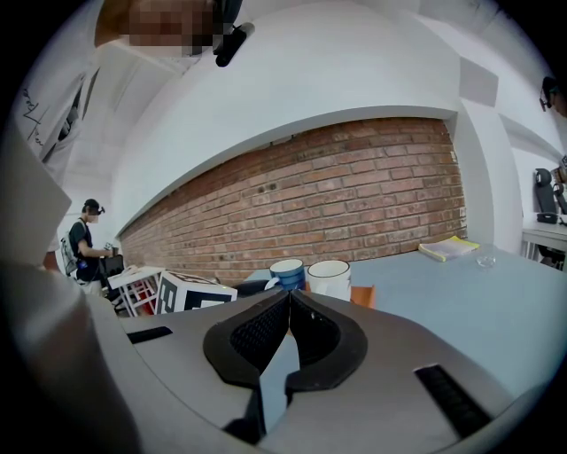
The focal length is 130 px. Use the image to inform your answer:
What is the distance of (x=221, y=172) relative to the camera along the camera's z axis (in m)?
0.766

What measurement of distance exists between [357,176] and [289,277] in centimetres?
55.0

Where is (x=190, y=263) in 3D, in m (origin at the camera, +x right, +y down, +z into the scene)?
(-0.831, 0.313, 0.956)

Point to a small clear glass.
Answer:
(484,262)

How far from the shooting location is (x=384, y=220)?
1.816 feet

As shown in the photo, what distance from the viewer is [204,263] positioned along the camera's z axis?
0.898 metres

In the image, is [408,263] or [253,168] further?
[253,168]

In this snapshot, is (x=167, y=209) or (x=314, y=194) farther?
(x=167, y=209)

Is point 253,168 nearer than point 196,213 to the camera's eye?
Yes

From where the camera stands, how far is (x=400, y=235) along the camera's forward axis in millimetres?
535

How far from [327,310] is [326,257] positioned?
0.608 m

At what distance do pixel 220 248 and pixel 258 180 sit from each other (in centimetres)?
51.1

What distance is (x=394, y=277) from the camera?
38.1 centimetres

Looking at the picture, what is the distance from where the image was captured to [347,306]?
0.075 meters

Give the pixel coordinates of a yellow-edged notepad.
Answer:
(448, 249)

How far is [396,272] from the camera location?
1.329ft

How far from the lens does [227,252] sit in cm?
81.6

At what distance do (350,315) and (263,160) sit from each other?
0.764 meters

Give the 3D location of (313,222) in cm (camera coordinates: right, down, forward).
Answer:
(11.6, -2.1, 64.7)
